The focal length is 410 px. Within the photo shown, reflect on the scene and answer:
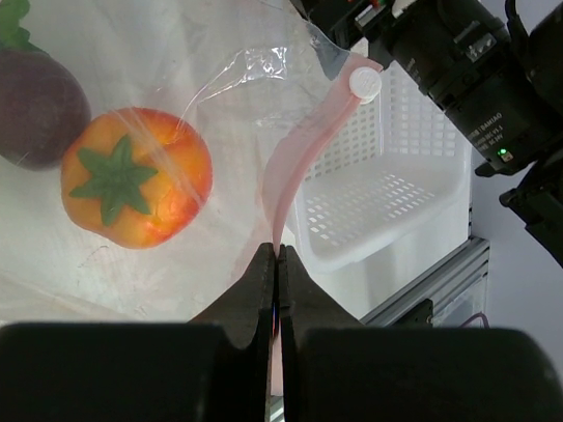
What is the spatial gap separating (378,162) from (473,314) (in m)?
0.500

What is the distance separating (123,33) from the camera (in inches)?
11.97

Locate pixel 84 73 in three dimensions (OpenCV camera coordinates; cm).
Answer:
(-14.5, -10.2, 29.4)

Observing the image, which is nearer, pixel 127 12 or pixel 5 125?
pixel 5 125

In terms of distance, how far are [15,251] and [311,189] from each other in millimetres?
283

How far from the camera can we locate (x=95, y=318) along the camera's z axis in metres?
0.340

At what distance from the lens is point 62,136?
0.924ft

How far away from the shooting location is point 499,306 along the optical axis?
2.729 ft

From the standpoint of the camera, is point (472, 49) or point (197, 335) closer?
point (197, 335)

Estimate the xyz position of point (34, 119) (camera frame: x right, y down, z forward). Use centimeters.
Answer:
(-16.6, -6.2, 27.0)

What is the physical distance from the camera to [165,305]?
377 mm

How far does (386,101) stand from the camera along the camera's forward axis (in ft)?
1.618

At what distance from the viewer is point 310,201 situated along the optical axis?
0.437 metres

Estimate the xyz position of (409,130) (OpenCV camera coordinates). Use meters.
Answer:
(0.156, -0.099, 0.489)

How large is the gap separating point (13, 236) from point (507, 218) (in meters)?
0.770

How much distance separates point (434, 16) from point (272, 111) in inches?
7.43

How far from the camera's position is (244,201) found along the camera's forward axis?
0.400 meters

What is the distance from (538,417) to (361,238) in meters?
0.359

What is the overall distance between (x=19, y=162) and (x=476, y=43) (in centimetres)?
29.8

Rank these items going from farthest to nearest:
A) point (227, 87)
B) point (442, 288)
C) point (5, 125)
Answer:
1. point (442, 288)
2. point (227, 87)
3. point (5, 125)

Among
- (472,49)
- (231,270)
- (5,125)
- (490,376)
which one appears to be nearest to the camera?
(490,376)

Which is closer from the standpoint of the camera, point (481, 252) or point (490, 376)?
point (490, 376)

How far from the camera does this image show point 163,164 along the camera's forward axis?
9.06 inches
